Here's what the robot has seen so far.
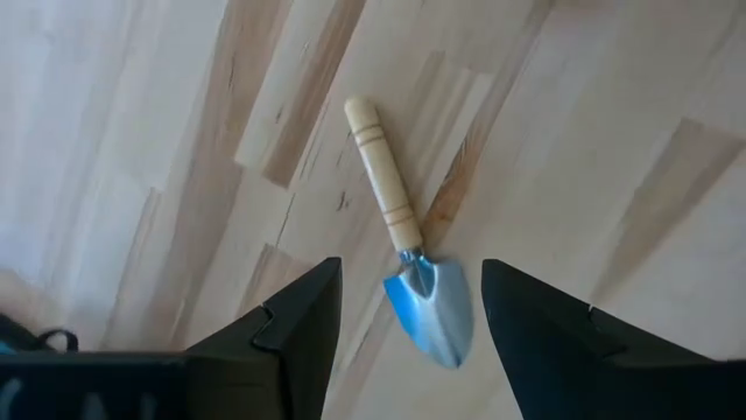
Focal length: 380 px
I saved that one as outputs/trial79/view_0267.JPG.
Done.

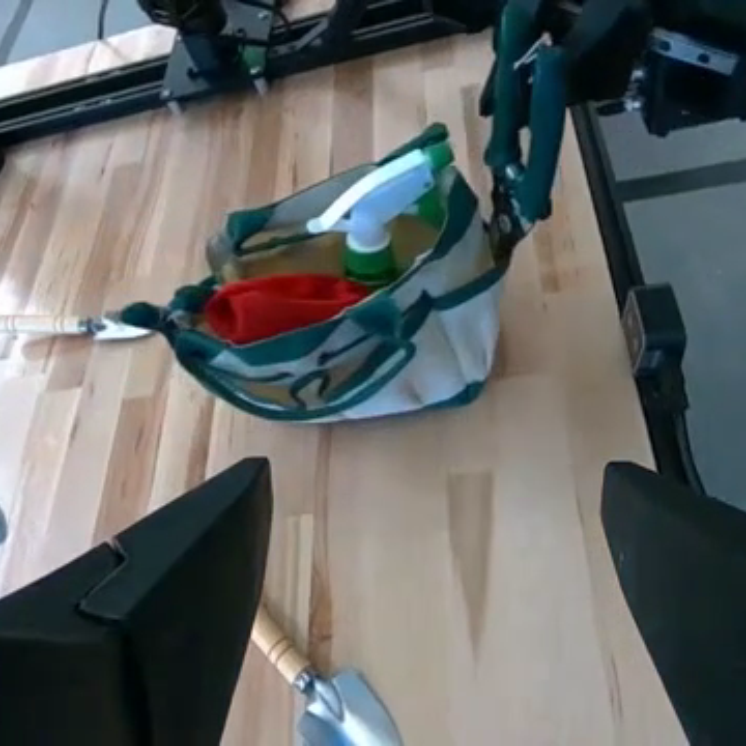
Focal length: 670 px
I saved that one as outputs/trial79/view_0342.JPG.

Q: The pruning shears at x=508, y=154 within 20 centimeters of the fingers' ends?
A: no
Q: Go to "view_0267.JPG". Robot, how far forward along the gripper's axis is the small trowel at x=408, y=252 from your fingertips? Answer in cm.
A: 10.3 centimeters
